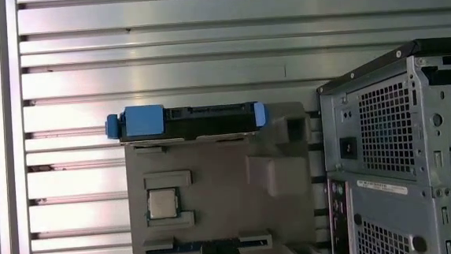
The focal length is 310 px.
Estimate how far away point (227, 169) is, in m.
0.370
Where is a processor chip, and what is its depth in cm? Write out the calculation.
Pixel: (161, 203)
Edge pixels: (148, 203), (178, 203)
Size in the image = 178 - 148 = 30 px
True size ≈ 3.4 cm
Distance = focal length × true size / size in the image = 310 × 3.4 / 30 = 35.1 cm
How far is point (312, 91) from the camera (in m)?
0.384
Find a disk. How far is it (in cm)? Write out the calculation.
Pixel: (191, 121)
Edge pixels: (105, 124), (266, 119)
Size in the image = √((266 - 105)² + (124 - 119)²) = 161 px
True size ≈ 11.0 cm
Distance = focal length × true size / size in the image = 310 × 11.0 / 161 = 21.2 cm
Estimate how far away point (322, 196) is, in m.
0.379
